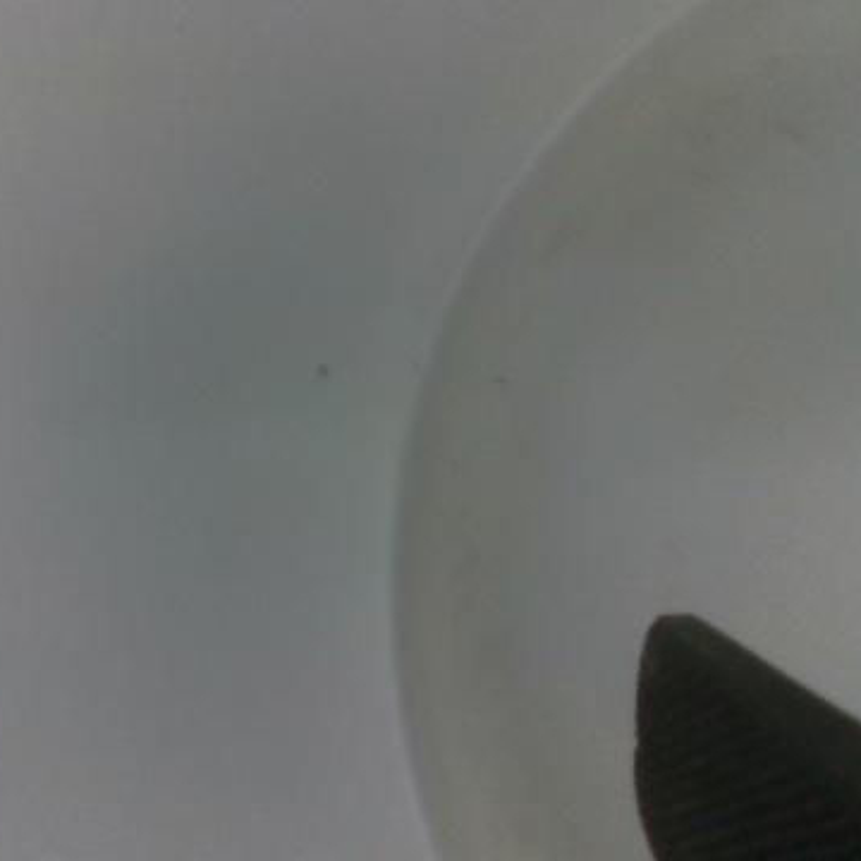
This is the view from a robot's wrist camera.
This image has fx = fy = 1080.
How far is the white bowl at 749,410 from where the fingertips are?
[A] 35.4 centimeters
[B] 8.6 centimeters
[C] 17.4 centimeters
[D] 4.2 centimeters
B
